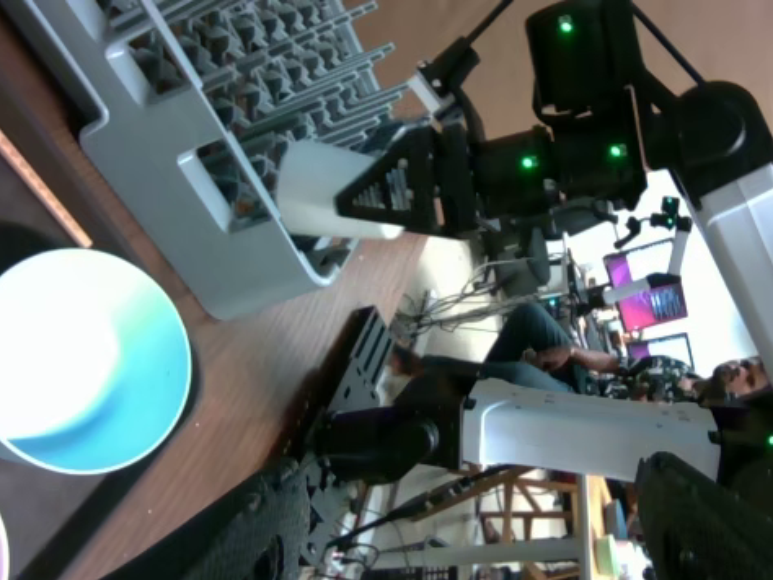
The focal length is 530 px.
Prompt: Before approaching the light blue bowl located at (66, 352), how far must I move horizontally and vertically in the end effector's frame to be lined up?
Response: 233 millimeters left, then 93 millimeters down

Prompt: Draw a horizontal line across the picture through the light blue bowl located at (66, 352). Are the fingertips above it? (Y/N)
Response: N

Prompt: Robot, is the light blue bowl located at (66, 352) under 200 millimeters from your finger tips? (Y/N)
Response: N

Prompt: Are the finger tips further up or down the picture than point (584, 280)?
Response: down

